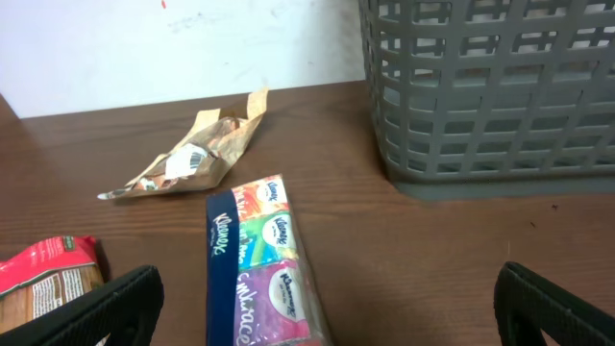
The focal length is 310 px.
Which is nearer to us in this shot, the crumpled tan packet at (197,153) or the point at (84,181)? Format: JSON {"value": "crumpled tan packet at (197,153)"}
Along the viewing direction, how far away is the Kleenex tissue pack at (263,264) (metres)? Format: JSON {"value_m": 0.215}
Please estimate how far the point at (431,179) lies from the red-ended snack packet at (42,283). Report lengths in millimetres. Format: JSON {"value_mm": 351}
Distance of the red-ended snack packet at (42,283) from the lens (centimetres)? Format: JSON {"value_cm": 25.2}
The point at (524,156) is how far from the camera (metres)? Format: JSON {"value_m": 0.278}
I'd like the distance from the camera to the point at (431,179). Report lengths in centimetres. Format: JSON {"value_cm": 30.2}
